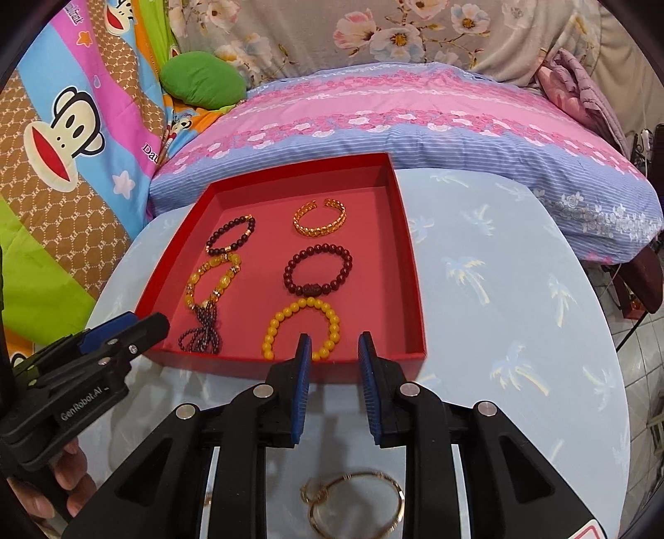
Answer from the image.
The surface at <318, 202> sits 305 mm from the camera.
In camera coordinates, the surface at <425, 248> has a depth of 231 mm.
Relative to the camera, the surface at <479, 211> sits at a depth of 249 mm.
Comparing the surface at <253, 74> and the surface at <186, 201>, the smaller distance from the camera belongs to the surface at <186, 201>.
